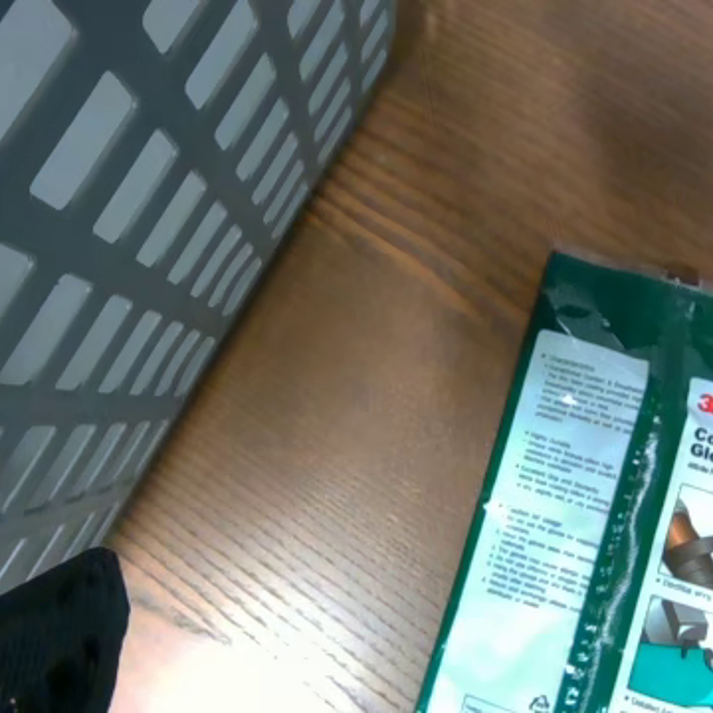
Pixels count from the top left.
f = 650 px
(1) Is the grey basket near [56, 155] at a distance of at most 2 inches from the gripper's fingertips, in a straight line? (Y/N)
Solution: N.
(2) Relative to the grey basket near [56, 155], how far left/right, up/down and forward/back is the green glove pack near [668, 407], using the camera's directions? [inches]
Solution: 7 inches to the right, then 2 inches down, then 7 inches forward.
